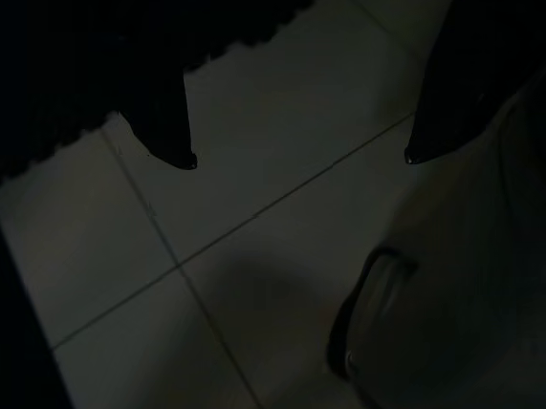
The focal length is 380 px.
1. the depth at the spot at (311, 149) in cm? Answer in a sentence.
The spot at (311, 149) sits 68.4 cm from the camera.
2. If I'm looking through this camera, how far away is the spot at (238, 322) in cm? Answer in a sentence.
The spot at (238, 322) appears at a camera distance of 58.9 cm.
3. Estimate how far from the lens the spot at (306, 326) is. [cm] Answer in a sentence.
Relative to the camera, the spot at (306, 326) sits at a depth of 57.8 cm.
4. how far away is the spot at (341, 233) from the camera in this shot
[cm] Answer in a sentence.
Measured from the camera, the spot at (341, 233) is 62.4 cm away.
